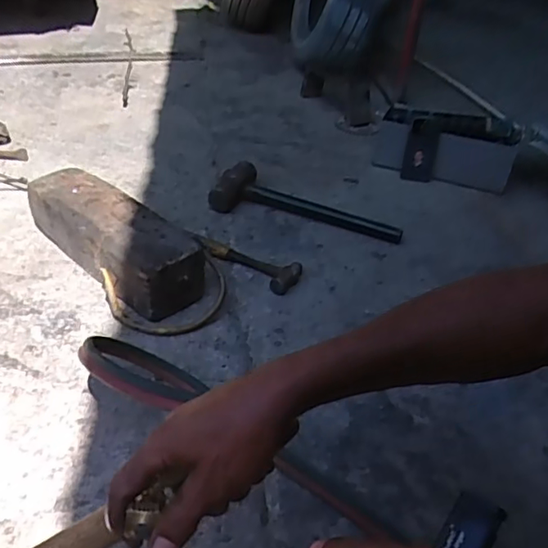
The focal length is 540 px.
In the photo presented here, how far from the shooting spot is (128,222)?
0.96 meters

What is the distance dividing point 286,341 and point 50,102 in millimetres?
1209

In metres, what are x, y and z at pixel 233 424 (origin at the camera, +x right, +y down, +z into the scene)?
(-0.027, 0.099, 0.356)

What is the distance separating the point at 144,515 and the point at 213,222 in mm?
878

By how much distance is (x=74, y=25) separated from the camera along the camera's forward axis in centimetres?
229.1

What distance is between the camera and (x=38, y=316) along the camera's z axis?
0.93 metres

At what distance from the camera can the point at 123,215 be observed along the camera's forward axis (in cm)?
97.5

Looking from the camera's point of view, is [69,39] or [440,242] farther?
[69,39]

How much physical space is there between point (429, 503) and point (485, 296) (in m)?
0.40

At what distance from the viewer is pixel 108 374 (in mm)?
616

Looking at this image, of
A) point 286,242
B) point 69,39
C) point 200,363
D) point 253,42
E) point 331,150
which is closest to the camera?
point 200,363

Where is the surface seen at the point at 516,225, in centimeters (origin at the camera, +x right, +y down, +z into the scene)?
(57.0, -11.4, 127.6)

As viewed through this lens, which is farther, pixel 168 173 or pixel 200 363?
pixel 168 173

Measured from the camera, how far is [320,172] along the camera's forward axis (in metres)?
1.40

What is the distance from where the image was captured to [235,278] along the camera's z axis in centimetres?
104.1

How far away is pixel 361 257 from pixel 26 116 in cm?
109.2

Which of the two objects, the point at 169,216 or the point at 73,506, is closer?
the point at 73,506

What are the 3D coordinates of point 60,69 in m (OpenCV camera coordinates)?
(-0.758, -0.728, 1.929)

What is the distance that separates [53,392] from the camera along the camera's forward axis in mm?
806

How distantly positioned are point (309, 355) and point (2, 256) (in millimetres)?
876

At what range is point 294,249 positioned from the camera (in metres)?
1.15

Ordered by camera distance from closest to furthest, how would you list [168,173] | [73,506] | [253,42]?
[73,506] < [168,173] < [253,42]

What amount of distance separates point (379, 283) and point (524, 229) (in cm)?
45.1
